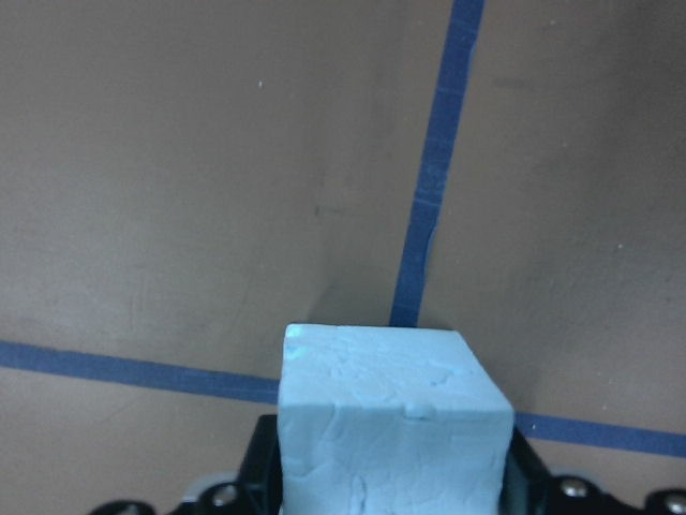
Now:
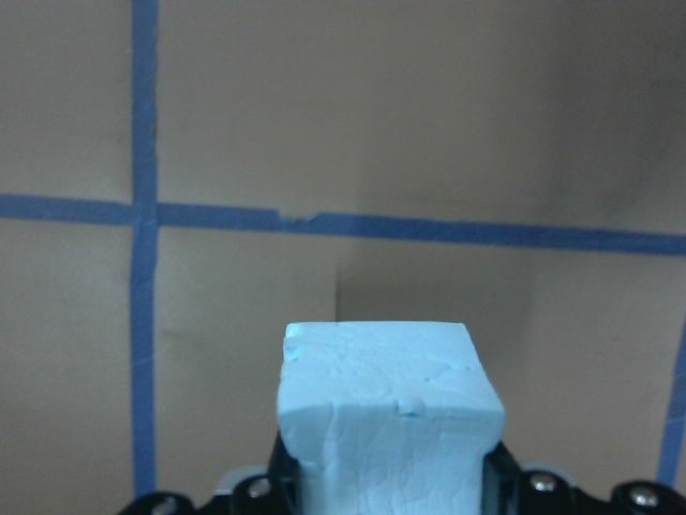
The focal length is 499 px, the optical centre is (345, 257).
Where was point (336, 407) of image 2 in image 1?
moved
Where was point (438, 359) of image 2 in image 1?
moved
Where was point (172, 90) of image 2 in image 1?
out of view
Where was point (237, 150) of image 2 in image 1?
out of view
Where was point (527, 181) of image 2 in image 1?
[162, 312]
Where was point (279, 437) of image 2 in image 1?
on the gripper
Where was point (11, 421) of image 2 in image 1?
out of view
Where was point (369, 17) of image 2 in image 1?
out of view
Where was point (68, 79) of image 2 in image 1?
out of view
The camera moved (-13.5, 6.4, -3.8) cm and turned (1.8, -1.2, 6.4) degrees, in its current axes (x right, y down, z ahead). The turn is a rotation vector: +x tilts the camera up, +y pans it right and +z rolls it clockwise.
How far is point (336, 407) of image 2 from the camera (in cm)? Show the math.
Match in image 1: it moved, so can't triangulate
Estimated depth ≈ 13.0 cm
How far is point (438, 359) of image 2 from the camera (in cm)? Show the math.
Match in image 1: it moved, so can't triangulate
Estimated depth ≈ 15.5 cm
